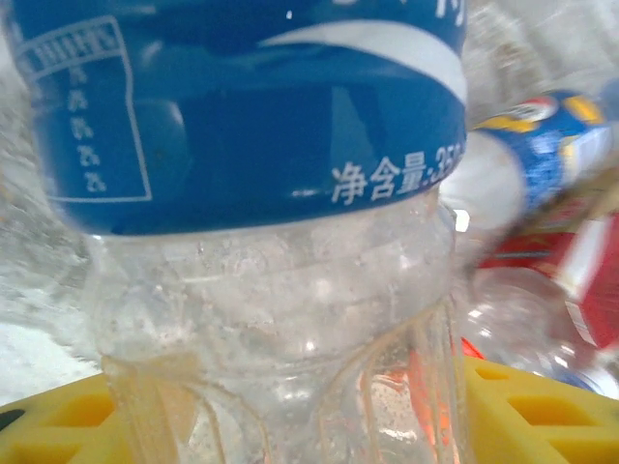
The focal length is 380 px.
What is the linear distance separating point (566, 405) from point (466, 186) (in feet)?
0.386

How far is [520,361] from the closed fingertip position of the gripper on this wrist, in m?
0.129

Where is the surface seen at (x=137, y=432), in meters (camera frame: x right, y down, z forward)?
(-0.028, 0.032, 0.060)

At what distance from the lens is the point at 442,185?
0.168 m

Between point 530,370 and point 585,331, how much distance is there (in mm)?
34

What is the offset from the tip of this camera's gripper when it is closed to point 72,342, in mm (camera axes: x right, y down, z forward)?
(-104, 12, 66)

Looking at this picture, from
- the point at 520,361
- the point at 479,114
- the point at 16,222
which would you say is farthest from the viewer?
the point at 479,114

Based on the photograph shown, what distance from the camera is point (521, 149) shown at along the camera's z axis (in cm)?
18.4

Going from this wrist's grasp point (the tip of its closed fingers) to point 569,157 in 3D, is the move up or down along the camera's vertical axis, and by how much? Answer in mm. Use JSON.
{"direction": "up", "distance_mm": 75}

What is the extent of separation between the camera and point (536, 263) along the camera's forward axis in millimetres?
192

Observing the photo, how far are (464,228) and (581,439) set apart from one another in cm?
11.9

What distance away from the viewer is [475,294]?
0.233 m

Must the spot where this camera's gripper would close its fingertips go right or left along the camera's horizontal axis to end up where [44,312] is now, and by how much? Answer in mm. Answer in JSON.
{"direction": "left", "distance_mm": 113}

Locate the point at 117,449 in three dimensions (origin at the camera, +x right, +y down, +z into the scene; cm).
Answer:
(-2.9, 3.2, 5.6)

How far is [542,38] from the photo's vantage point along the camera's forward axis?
287mm

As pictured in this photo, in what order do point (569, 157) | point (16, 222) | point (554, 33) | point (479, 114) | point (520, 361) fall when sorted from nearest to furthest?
point (16, 222) → point (520, 361) → point (569, 157) → point (479, 114) → point (554, 33)

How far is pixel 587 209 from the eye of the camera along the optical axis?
21.4 cm

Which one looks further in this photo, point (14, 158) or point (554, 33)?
point (554, 33)

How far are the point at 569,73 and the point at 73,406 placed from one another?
0.368m

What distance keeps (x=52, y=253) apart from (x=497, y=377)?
0.171 meters

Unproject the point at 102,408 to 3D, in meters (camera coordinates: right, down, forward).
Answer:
(-0.040, 0.033, 0.071)

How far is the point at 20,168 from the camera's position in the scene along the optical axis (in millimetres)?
158

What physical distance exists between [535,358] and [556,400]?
0.129 m

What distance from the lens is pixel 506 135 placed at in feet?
0.611

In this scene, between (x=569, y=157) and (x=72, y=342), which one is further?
(x=569, y=157)

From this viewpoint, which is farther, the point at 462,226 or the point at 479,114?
the point at 479,114

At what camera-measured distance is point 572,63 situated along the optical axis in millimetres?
297
